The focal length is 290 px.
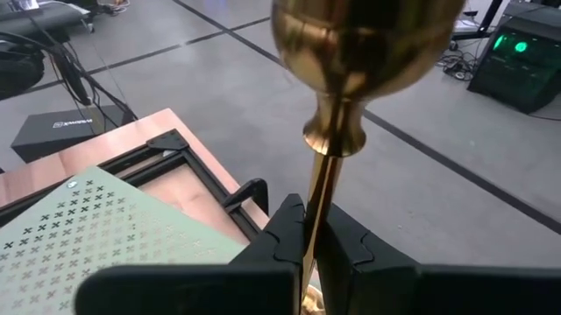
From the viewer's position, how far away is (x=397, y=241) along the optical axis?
120.5cm

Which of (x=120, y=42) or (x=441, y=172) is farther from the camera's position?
(x=120, y=42)

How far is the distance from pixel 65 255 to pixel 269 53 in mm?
2334

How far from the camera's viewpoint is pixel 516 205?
1332 millimetres

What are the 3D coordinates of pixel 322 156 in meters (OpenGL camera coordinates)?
(0.010, 0.001, -0.073)

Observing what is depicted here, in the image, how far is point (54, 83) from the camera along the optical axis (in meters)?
2.083

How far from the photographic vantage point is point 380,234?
122.9 cm

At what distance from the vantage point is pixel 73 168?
497mm

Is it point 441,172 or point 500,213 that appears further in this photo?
point 441,172

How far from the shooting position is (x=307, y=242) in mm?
87

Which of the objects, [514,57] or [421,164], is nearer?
[421,164]

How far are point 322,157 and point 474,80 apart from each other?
7.947ft

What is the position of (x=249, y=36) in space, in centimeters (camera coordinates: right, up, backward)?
(-29.7, 114.2, -261.9)

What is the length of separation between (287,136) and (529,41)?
60.83 inches

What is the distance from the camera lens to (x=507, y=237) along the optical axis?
3.978 ft

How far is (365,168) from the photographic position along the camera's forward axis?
150.4 cm

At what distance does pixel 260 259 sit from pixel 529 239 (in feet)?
5.253

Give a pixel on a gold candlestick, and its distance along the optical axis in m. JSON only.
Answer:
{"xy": [364, 60], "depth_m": 0.054}
